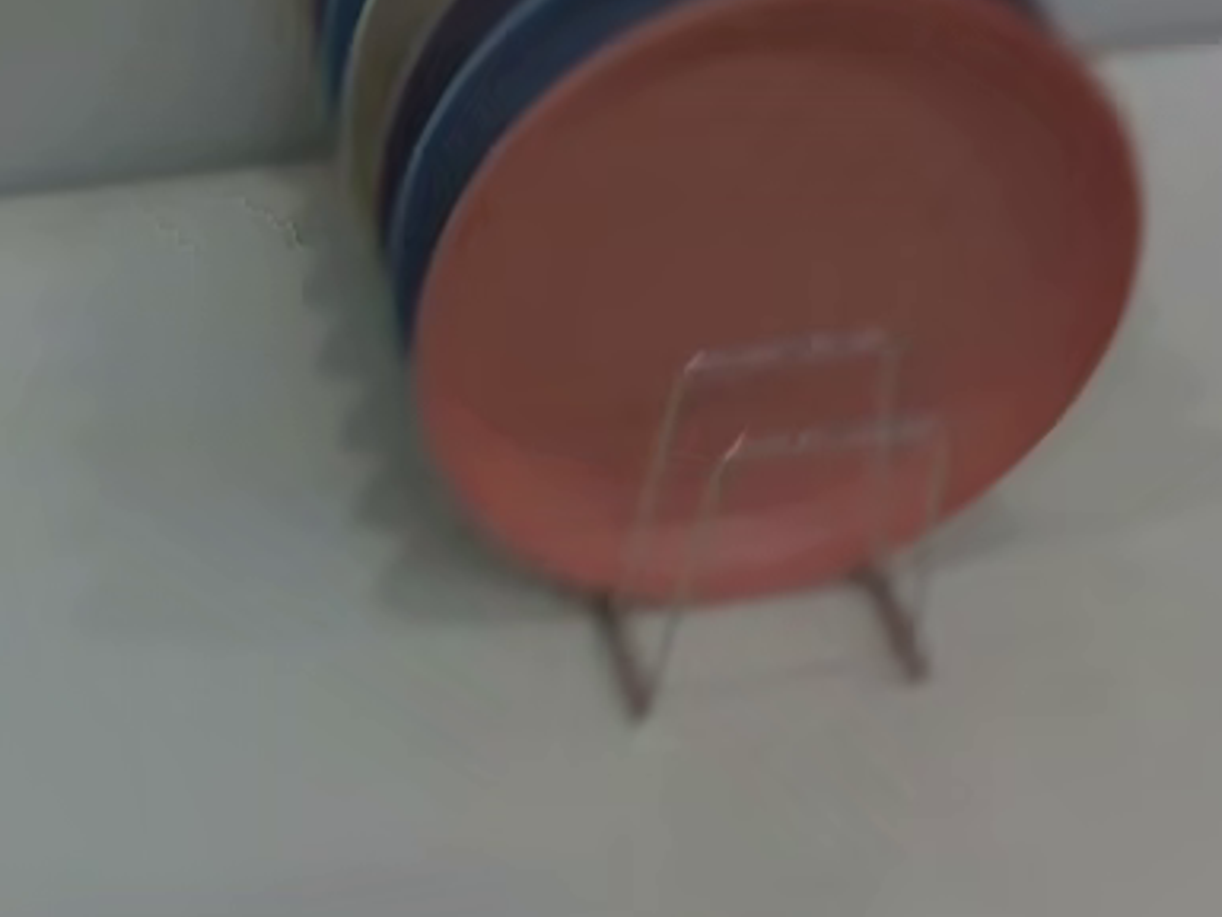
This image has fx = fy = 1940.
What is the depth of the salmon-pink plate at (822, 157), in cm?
49.5
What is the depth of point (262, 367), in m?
0.68
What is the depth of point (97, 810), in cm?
56.2
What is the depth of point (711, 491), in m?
0.59
